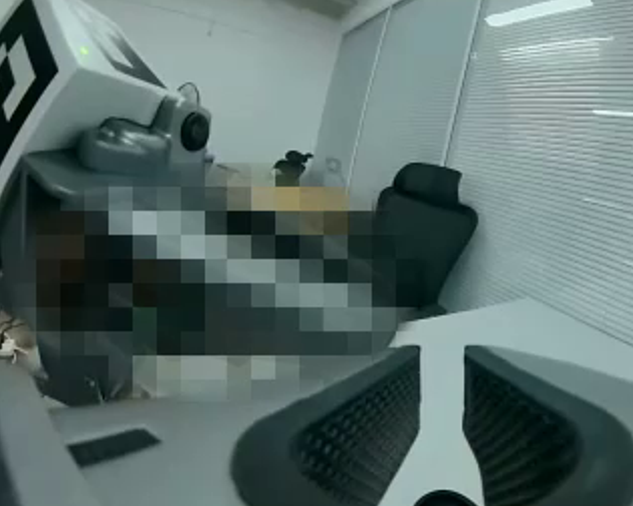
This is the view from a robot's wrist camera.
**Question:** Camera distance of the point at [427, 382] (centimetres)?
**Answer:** Approximately 51.0 centimetres.

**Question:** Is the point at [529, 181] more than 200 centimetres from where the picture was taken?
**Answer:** No.

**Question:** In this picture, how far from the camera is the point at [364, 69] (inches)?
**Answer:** Approximately 80.8 inches.

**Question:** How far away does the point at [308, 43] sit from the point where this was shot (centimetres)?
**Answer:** Approximately 259.6 centimetres.

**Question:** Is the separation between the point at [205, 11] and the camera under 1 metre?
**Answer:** No.

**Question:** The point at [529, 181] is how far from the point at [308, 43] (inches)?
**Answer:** Approximately 103.4 inches.

